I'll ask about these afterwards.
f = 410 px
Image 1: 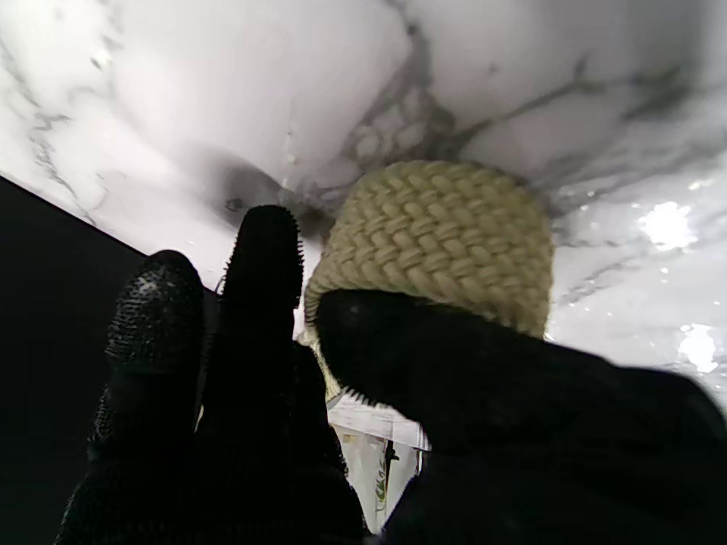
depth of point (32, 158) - 10.9 cm
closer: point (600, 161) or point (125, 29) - Point (125, 29)
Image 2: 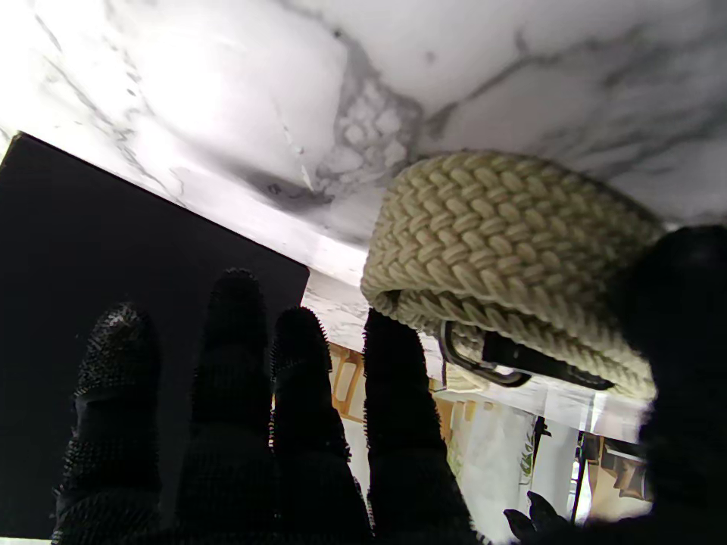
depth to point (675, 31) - 5.9 cm
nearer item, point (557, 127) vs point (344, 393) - Point (557, 127)
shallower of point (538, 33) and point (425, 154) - Point (538, 33)
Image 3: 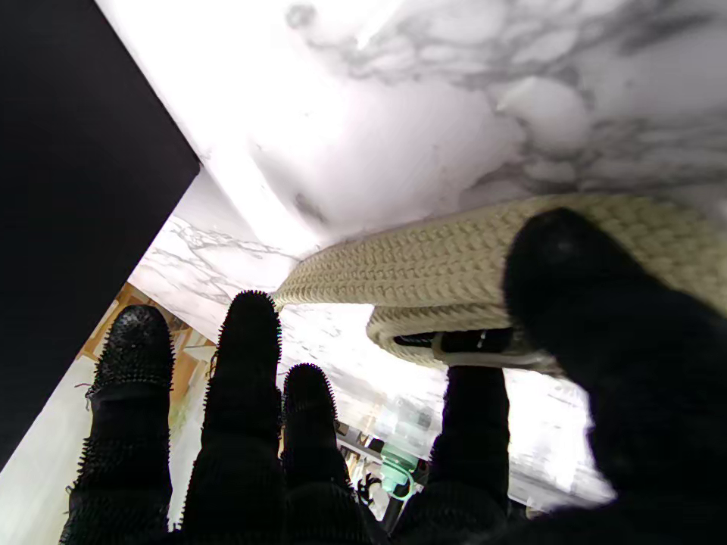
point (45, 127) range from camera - 10.4 cm
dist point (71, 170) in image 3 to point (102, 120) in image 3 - 1.9 cm
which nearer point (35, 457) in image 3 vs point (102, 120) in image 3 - Point (102, 120) in image 3
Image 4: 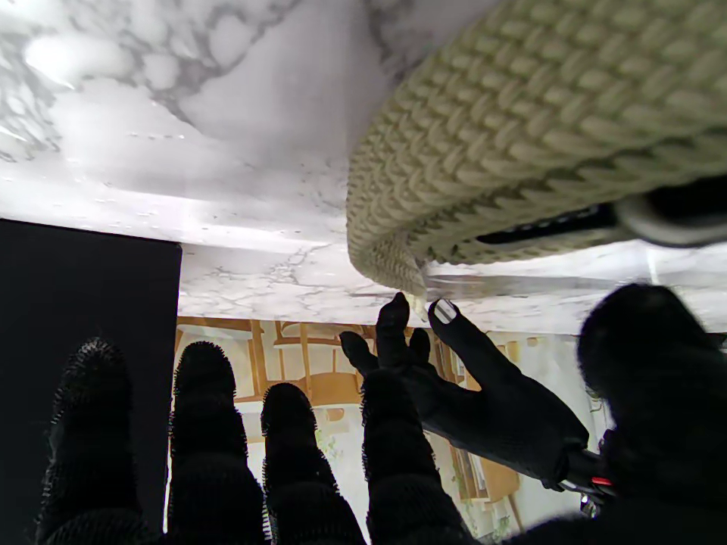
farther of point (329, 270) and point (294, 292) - Point (294, 292)
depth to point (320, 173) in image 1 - 10.5 cm
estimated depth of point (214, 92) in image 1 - 8.3 cm
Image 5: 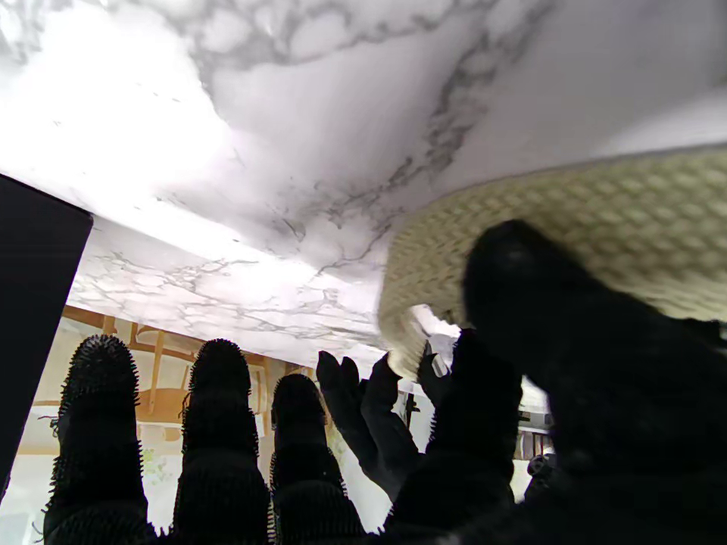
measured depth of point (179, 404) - 67.5 cm
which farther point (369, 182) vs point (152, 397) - Point (152, 397)
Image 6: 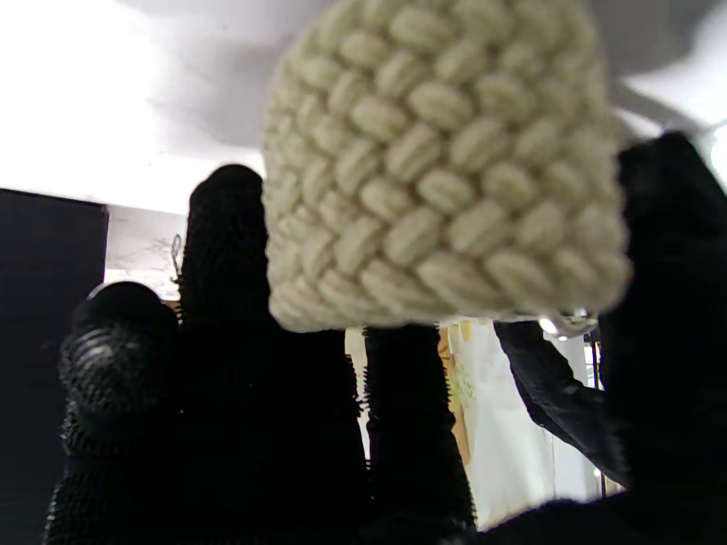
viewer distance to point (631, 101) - 10.4 cm
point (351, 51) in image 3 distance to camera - 9.6 cm
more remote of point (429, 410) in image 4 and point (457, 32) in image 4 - Point (429, 410) in image 4
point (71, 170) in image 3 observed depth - 11.5 cm
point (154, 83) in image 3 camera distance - 13.1 cm
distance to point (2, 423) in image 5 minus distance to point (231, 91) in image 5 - 4.4 cm
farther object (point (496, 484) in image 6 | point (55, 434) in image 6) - Point (496, 484) in image 6
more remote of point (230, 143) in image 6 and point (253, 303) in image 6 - Point (230, 143) in image 6
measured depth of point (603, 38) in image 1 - 6.9 cm
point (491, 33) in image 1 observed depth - 6.9 cm
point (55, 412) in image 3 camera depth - 62.9 cm
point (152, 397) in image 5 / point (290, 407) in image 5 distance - 62.2 cm
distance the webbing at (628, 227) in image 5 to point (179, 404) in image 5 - 73.4 cm
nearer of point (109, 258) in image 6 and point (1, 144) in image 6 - Point (1, 144) in image 6
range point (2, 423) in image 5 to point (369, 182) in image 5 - 15.8 cm
